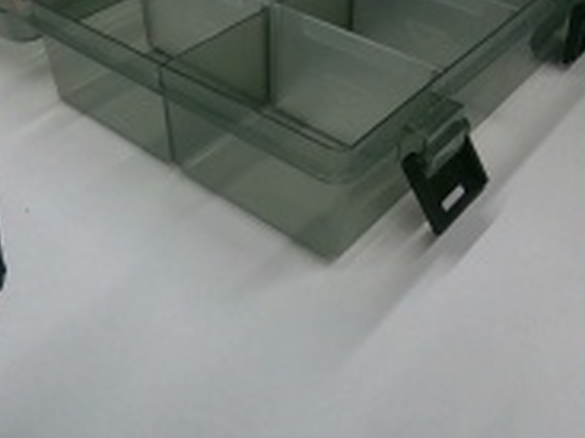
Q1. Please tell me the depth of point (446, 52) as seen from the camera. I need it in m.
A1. 0.24 metres.

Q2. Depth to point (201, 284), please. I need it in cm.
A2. 19 centimetres.

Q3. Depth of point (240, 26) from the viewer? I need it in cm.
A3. 21 centimetres.

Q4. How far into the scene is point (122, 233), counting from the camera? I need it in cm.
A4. 20 centimetres.

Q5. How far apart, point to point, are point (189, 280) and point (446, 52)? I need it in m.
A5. 0.12 metres.

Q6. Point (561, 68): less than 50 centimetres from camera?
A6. Yes.

